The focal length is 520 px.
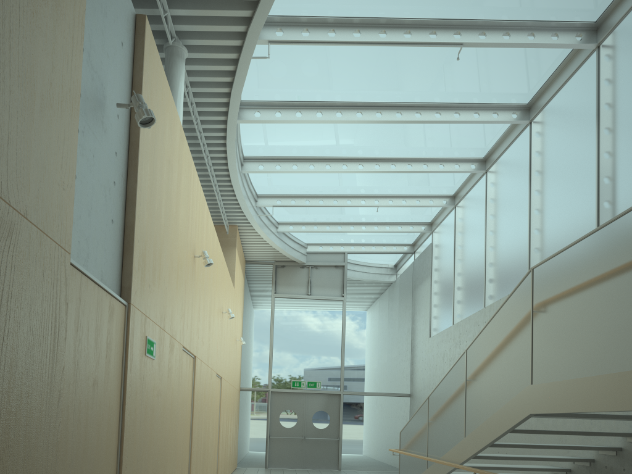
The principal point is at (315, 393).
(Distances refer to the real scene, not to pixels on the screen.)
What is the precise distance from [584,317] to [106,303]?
3199 millimetres

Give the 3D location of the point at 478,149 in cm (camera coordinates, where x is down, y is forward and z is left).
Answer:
(-435, 933, -289)

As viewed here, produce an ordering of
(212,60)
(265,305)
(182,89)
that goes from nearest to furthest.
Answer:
(182,89) < (212,60) < (265,305)

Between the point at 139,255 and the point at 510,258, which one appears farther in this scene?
the point at 510,258

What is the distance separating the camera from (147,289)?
13.2ft

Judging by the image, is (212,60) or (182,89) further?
(212,60)

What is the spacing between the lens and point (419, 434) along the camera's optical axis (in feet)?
25.6

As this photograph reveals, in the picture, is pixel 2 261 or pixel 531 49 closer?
pixel 2 261

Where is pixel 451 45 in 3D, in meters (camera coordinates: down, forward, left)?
(-4.12, 6.21, -1.60)

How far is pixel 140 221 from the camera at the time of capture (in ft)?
12.3

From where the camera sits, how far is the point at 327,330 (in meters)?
14.5

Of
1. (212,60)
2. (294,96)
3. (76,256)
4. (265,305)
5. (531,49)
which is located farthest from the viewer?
(265,305)

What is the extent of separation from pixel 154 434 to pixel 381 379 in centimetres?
1066

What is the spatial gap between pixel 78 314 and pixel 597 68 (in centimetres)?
684

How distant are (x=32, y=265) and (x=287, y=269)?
12.8 m

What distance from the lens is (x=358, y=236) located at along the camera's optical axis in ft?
45.9

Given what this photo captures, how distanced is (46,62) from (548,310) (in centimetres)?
366

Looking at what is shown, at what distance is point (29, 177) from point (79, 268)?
64 cm

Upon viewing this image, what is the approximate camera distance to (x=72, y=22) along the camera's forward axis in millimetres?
2461

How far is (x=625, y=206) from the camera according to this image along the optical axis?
573 centimetres

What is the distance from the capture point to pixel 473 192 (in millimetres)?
10393

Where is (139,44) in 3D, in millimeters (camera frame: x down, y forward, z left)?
(-2458, 3690, 1244)

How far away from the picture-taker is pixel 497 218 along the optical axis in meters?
9.17
